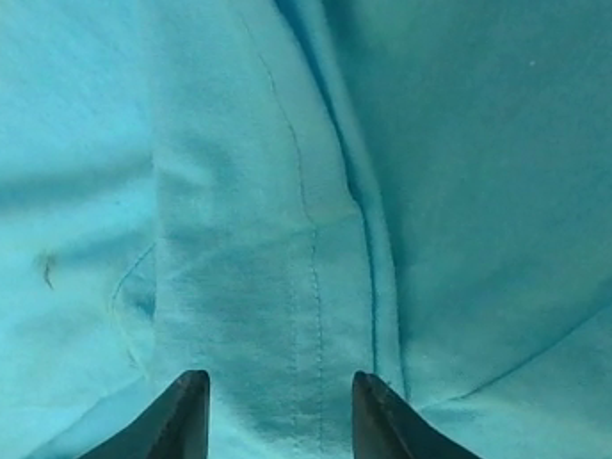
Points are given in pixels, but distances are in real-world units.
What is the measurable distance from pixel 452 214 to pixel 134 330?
10.3 cm

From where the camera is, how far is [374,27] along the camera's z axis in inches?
5.65

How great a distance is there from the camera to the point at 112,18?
0.167 meters

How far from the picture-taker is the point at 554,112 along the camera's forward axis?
13.5 centimetres

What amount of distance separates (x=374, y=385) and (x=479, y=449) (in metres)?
0.049

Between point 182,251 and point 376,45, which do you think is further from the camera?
point 182,251

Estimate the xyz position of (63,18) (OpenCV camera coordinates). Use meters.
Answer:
(-0.059, -0.051, 0.173)

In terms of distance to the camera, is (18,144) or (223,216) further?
(18,144)

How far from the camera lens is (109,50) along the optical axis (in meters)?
0.171

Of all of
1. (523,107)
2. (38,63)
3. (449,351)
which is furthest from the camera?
(38,63)

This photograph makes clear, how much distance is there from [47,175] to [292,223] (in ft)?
0.256

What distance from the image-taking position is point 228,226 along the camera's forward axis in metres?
0.167

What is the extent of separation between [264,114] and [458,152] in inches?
1.66

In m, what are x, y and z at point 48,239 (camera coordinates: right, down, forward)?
(-0.076, 0.003, 0.206)

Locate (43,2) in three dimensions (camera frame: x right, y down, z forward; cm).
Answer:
(-6.4, -5.5, 17.4)

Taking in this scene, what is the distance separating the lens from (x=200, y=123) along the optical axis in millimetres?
161

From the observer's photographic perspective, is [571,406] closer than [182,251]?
Yes

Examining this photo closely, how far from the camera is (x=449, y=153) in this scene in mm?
147

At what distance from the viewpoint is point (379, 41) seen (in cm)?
14.4

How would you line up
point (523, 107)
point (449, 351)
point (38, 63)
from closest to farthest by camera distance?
point (523, 107), point (449, 351), point (38, 63)

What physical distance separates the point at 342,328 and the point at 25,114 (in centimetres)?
10.4

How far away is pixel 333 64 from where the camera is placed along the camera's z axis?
0.147 metres

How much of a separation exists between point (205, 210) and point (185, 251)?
0.040 ft
